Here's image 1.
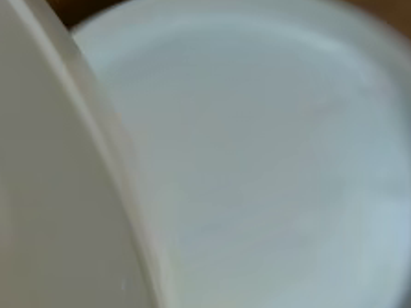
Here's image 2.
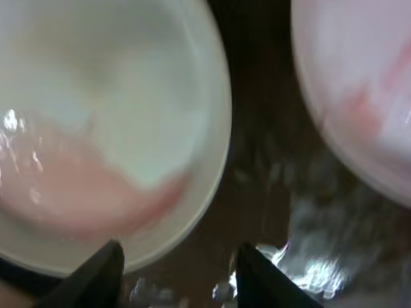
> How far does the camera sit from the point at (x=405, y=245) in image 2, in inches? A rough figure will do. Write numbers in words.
six inches
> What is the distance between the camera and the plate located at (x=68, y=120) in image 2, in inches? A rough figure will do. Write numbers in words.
six inches
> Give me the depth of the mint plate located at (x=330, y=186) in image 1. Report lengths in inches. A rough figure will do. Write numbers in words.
nine inches
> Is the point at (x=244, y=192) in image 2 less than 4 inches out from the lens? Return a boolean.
false
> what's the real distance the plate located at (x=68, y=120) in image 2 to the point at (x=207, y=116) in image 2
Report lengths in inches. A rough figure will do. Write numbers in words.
three inches
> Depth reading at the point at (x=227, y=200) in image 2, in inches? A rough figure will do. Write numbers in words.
six inches
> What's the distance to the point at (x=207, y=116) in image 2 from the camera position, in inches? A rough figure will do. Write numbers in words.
six inches
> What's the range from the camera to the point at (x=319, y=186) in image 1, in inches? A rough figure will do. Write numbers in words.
nine inches
